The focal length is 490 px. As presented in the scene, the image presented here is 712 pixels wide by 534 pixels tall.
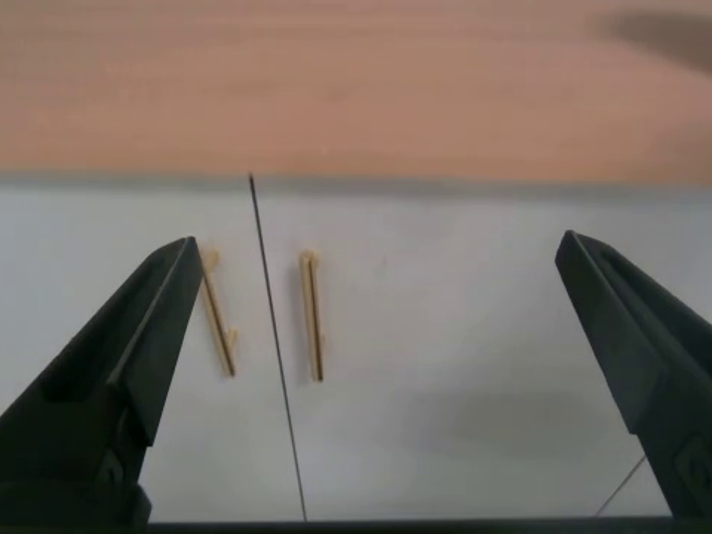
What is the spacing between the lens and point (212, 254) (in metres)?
0.37

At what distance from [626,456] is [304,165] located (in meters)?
0.54

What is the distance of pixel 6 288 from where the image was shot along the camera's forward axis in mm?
402

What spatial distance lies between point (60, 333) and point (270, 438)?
10.43 inches

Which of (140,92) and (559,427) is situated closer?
(140,92)

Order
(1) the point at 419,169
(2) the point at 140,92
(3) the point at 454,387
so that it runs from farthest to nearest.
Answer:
(3) the point at 454,387
(2) the point at 140,92
(1) the point at 419,169

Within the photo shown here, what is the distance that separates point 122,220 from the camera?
13.48 inches

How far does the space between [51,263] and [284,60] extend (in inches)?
10.47

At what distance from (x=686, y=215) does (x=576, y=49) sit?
0.24 m

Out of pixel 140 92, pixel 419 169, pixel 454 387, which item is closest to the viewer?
pixel 419 169

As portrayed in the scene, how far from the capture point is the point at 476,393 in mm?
497

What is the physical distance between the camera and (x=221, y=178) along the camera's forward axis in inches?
12.42

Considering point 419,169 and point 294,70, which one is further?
point 294,70

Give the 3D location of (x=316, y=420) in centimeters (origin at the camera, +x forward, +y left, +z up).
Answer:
(54.6, 4.5, -17.4)

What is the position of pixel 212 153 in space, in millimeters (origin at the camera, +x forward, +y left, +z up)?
(306, 91, 72)

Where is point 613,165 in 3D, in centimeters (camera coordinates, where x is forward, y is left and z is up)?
(30.5, -16.1, 6.4)

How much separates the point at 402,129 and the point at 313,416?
343mm

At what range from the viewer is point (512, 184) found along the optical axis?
12.42 inches

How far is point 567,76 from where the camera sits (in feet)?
1.39

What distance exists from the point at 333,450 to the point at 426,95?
16.94 inches

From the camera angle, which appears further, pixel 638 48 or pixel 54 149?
pixel 638 48

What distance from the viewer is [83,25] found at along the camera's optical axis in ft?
1.75

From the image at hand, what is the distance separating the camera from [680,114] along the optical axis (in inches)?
14.23
